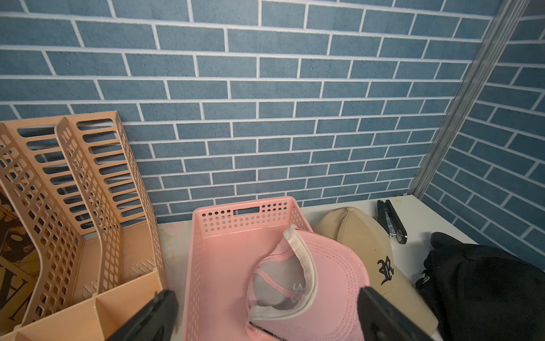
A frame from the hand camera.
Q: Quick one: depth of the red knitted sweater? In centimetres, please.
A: I'd need a view that shows the red knitted sweater, and this one doesn't.
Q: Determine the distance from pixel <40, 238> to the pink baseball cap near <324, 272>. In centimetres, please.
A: roughly 48.5 centimetres
